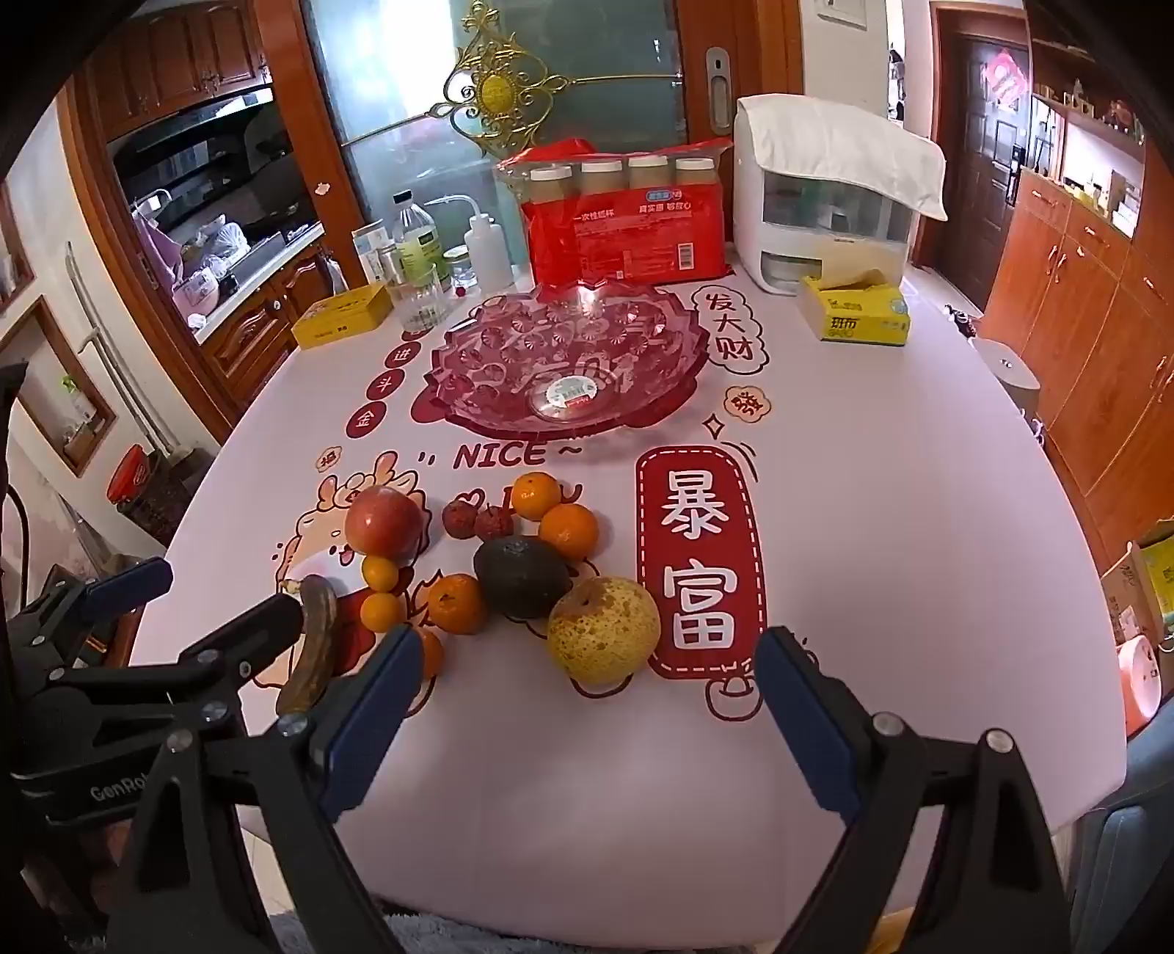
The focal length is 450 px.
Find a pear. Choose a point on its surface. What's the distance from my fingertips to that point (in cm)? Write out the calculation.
Where the fingertips would meet: at (592, 628), depth ≈ 12.9 cm
Pear: at (602, 628), depth ≈ 25.1 cm
Forward = object depth - fingertip depth = 25.1 - 12.9 = 12.2 cm
Right of the fingertips ≈ 0.6 cm
Down from the fingertips ≈ 3.4 cm
Total distance = √(forward² + right² + down²) = √(12.2² + 0.6² + 3.4²) = 12.7 cm
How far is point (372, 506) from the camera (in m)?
0.329
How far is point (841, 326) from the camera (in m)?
0.457
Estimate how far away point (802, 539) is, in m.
0.331
